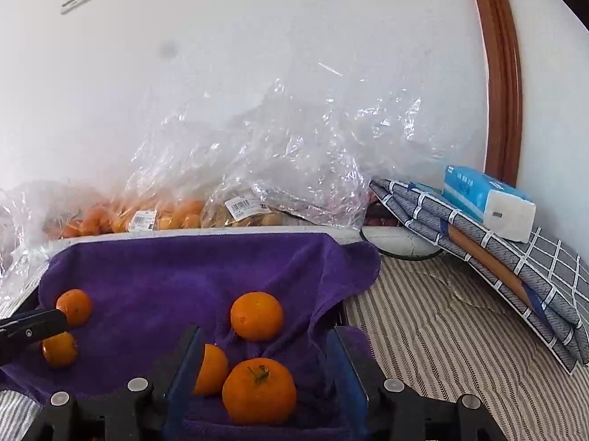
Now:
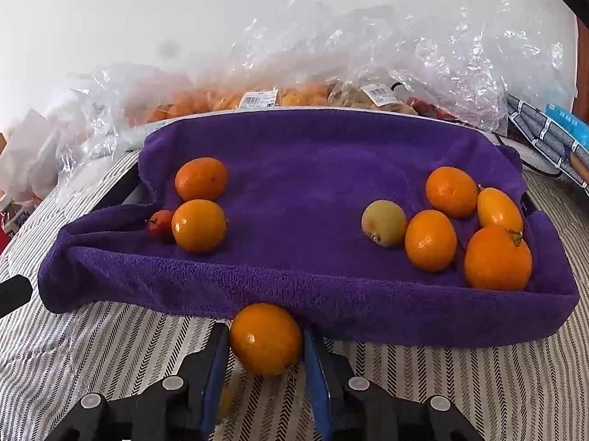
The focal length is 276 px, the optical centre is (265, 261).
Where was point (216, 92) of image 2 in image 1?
[118, 208]
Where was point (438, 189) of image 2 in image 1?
[236, 318]
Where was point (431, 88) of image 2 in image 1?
[288, 194]
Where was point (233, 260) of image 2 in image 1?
[80, 376]
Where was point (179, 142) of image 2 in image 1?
[72, 266]
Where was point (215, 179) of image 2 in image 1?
[78, 310]
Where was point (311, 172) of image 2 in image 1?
[153, 301]
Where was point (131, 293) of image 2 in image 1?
[23, 390]
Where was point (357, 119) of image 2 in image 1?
[203, 243]
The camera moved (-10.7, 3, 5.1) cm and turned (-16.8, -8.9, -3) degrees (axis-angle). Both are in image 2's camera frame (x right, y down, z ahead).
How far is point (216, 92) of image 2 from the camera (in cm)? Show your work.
Match in image 1: (118, 208)
Lens distortion: too large to triangulate
Estimated depth ~ 35.6 cm
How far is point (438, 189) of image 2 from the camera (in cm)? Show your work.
Match in image 1: (236, 318)
Lens distortion: too large to triangulate
Estimated depth ~ 15.5 cm
